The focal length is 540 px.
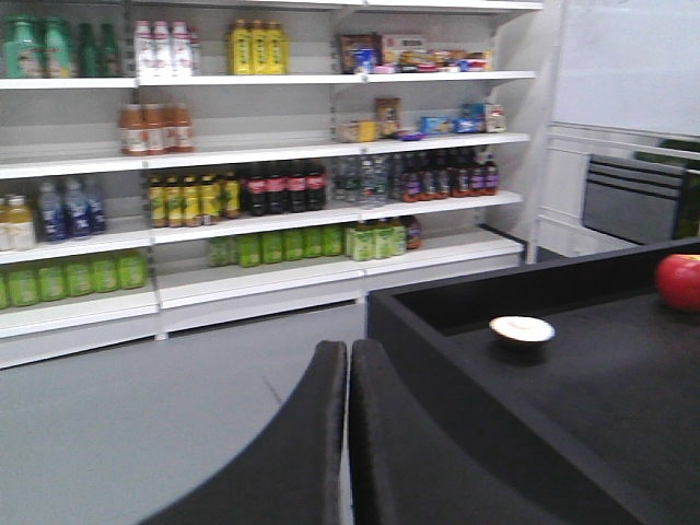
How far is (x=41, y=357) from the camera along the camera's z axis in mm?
2069

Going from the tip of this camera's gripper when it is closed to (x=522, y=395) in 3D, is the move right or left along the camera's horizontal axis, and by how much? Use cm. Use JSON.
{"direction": "right", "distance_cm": 19.7}

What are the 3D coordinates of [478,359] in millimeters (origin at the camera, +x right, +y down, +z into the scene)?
(166, 146, 700)

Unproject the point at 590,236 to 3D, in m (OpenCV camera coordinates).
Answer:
(1.034, -0.043, 2.342)

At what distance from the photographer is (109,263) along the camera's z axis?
7.422 ft

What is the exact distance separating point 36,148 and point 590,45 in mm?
2220

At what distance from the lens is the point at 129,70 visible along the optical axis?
2249mm

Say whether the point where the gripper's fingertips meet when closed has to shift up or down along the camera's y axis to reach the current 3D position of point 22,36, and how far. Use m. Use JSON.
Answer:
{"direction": "up", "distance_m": 0.743}

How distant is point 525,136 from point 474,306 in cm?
215.6

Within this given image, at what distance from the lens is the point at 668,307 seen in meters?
0.856

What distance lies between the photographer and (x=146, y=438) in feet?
5.360

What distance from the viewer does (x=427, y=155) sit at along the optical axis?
2742mm

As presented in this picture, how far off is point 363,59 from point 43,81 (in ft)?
4.175

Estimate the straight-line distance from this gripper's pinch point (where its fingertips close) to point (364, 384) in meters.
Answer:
0.026

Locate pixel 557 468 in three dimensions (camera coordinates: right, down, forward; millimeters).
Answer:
(167, 179, 440)

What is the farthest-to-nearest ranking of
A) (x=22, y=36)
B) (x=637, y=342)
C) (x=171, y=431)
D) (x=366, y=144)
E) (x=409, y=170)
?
(x=409, y=170) → (x=366, y=144) → (x=22, y=36) → (x=171, y=431) → (x=637, y=342)

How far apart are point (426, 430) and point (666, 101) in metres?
2.144

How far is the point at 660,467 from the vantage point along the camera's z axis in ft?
1.683

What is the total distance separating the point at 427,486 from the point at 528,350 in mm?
700

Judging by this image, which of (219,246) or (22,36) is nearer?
(22,36)

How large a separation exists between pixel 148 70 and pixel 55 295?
3.210 ft

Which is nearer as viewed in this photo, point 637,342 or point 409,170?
point 637,342

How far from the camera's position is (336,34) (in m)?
2.533

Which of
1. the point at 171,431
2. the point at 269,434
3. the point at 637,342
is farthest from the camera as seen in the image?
the point at 171,431

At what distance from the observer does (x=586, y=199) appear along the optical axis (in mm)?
2179

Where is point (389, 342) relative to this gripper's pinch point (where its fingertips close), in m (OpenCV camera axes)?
(0.052, 0.094, 0.574)

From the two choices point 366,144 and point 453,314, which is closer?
point 453,314
